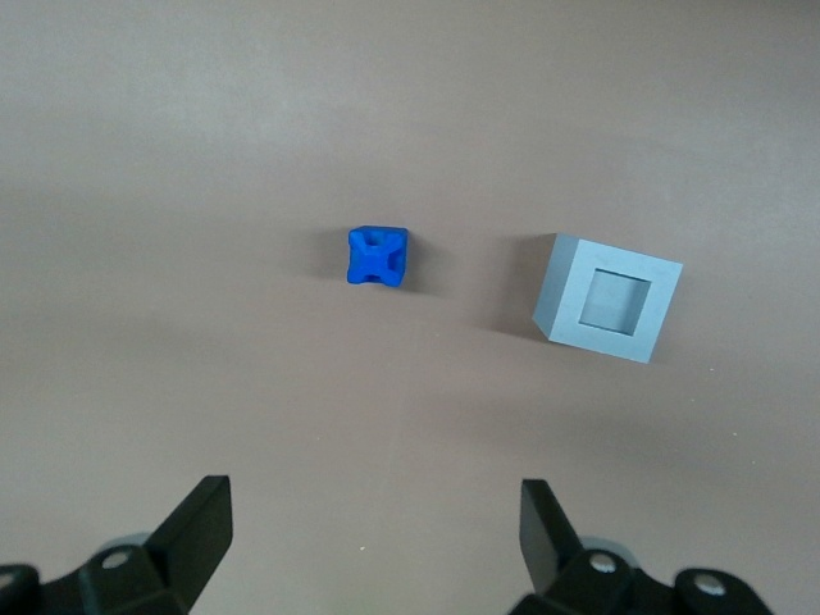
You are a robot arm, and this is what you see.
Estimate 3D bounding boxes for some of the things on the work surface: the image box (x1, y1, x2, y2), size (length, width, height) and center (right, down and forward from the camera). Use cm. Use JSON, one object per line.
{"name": "light blue box", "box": [533, 234, 683, 363], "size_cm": [9.7, 9.0, 7.9], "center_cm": [17.3, -1.3, 45.6]}

